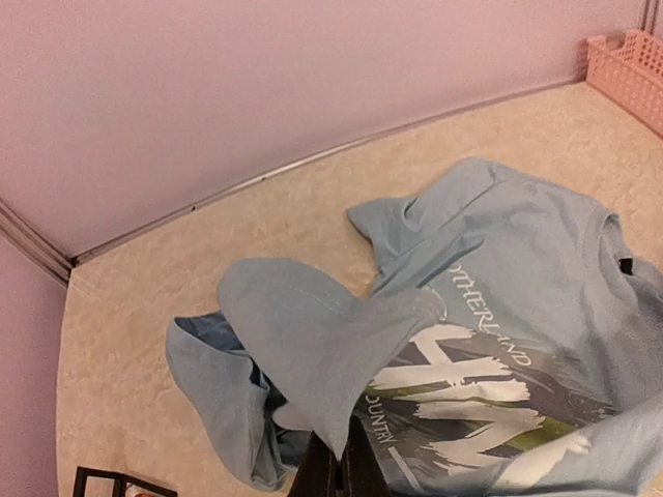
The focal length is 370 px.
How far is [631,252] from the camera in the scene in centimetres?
31.8

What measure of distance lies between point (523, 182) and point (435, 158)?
0.393ft

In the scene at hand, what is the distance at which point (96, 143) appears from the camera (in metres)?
0.407

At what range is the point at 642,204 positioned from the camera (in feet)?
1.131

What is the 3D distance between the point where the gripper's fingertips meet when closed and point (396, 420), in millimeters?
214

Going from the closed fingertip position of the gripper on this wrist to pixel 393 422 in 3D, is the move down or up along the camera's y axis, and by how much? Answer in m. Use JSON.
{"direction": "down", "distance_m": 0.094}

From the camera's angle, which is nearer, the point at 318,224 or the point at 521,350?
the point at 521,350

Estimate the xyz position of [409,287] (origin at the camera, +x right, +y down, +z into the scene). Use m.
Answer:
(0.076, 0.037, 0.353)

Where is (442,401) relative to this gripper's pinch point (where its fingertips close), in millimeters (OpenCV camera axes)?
(91, 76, 183)

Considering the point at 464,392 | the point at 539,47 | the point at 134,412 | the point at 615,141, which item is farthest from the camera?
the point at 539,47

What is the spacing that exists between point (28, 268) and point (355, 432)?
0.625 m

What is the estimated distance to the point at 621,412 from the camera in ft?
0.769

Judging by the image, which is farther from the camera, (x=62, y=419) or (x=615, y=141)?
(x=615, y=141)

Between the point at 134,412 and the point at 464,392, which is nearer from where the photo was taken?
the point at 464,392

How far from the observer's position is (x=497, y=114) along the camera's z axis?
0.486 m

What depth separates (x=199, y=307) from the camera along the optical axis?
0.408 meters

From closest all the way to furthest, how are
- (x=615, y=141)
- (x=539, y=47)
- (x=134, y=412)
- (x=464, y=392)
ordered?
1. (x=464, y=392)
2. (x=134, y=412)
3. (x=615, y=141)
4. (x=539, y=47)

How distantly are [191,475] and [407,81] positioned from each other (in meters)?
0.552

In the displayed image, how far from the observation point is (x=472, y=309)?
327 mm

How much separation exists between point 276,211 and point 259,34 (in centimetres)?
22.4

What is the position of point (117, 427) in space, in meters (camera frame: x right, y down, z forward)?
(-0.249, 0.206, 0.339)

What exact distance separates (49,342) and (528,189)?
0.724 meters

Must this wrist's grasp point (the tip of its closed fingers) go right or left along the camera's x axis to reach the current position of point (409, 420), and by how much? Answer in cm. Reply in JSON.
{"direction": "right", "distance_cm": 6.3}

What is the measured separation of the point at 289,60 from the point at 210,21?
0.110 metres

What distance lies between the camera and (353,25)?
15.42 inches

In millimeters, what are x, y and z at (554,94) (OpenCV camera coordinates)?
(368, -256, 492)

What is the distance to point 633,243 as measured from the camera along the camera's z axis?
322 millimetres
